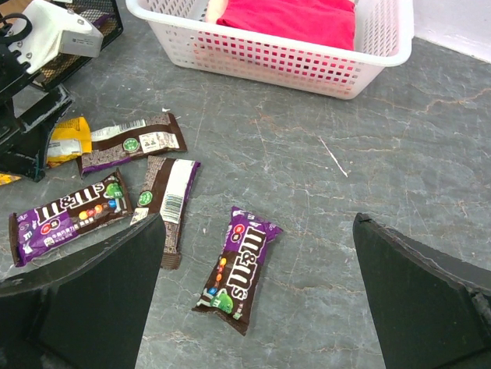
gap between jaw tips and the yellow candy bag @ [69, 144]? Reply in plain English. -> Distance from the claw tips to the yellow candy bag @ [69, 144] is estimated at 32.0 cm.
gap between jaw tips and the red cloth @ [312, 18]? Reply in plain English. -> Distance from the claw tips to the red cloth @ [312, 18] is estimated at 43.3 cm.
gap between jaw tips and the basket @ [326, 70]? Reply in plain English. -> Distance from the claw tips to the basket @ [326, 70] is estimated at 32.3 cm.
